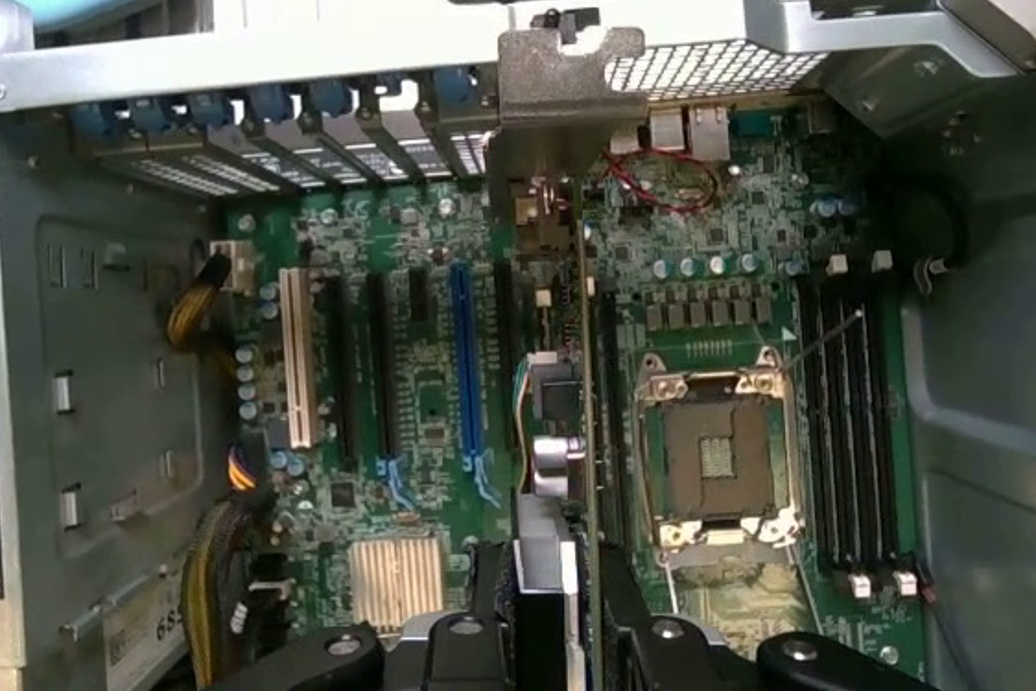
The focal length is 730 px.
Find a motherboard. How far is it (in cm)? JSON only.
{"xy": [393, 316], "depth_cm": 35.6}
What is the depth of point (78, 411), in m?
0.248
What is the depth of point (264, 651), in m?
0.353
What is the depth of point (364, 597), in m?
0.351
